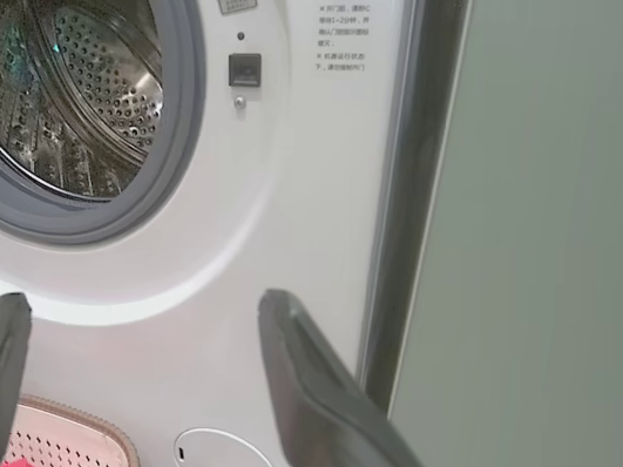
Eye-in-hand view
closer to viewer the spot at column 555, row 329 vs the basket @ column 100, row 452 = spot at column 555, row 329
the spot at column 194, row 427 distance from viewpoint (inches) = 22.5
the spot at column 481, row 397 distance from viewpoint (inches) = 19.7
viewer distance to the spot at column 39, row 424 (inches) = 22.1
the spot at column 549, row 221 or the spot at column 160, row 246 in front = spot at column 549, row 221
lens-to-spot at column 210, row 278 distance (inches) = 19.1
